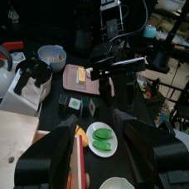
### Can you estimate how far the point at (x=183, y=157) is from the point at (x=26, y=172)?
A: 0.33 meters
B: 0.09 meters
C: 0.17 meters
B: 0.09 meters

### Can you estimate how far the point at (x=26, y=170) is from the point at (x=178, y=166)?
A: 0.08 meters
B: 0.02 meters
C: 0.04 meters
D: 0.01 meters
A: 0.08 meters

### Can you estimate how far the point at (x=29, y=173) is from the point at (x=140, y=187)?
A: 0.08 meters
B: 0.05 meters
C: 0.12 meters
A: 0.08 meters

### I want to know how far the point at (x=175, y=152) is from the camera.
A: 0.03 meters
B: 0.07 meters
C: 0.05 meters
D: 0.02 meters
B: 0.07 meters

### What distance is the point at (x=140, y=187) from the camera at?
A: 0.14 meters
B: 0.10 meters
B: 0.10 meters

